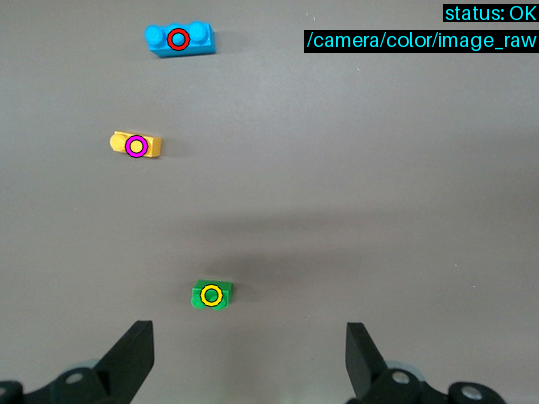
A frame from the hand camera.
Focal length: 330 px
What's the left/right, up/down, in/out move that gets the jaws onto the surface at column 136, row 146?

20.0 cm left; 12.4 cm up; 34.9 cm forward

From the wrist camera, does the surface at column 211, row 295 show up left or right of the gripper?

Left

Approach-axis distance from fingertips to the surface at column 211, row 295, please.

38.0 cm

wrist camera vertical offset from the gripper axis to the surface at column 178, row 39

27.5 cm up

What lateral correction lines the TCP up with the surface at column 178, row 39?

12.5 cm left

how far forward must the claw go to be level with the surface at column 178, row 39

33.1 cm

